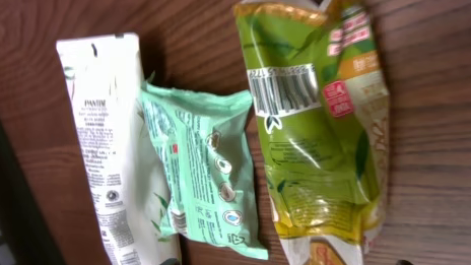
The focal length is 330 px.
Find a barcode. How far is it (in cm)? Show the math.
Position in the image: (284, 91)
Endpoints: (252, 94), (317, 85)
Apparent span = √((317 − 252)² + (94 − 85)²) = 66 px
Actual span ≈ 2.6 cm
Depth = focal length × actual span / apparent span = 330 × 2.6 / 66 = 13.0 cm
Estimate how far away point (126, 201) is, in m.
0.230
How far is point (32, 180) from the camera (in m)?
0.385
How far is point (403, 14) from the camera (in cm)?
15.0
